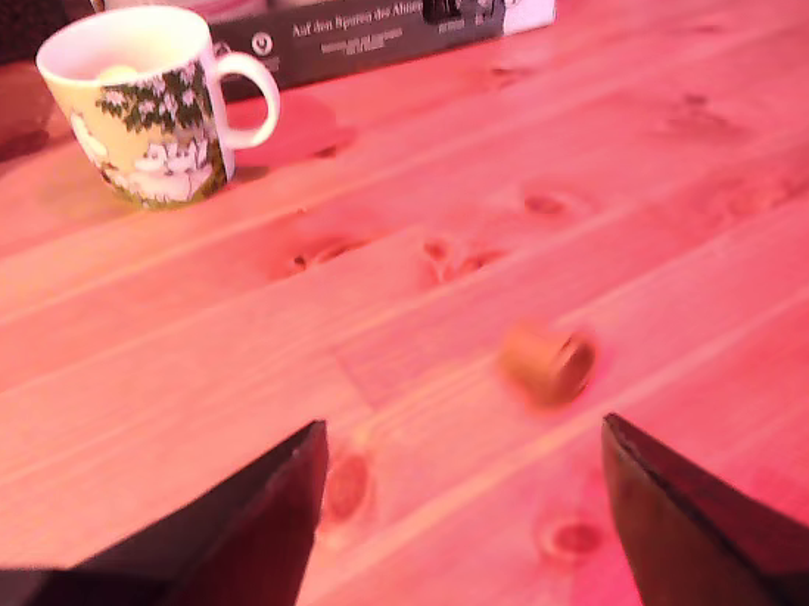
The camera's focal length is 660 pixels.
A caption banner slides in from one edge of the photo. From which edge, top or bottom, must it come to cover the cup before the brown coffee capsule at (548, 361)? top
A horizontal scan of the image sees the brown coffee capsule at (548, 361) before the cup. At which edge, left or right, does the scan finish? left
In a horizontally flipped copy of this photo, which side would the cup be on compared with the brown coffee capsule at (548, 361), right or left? right
